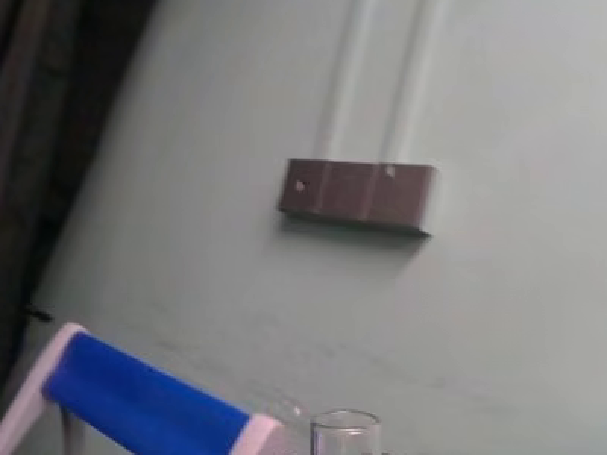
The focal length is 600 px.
camera depth of the point at (x=163, y=47) - 1.33 metres.
the point at (x=106, y=137) vs the point at (x=286, y=355) depth delta - 0.48 metres.
farther one between the point at (x=103, y=120) and the point at (x=284, y=343) - The point at (x=103, y=120).
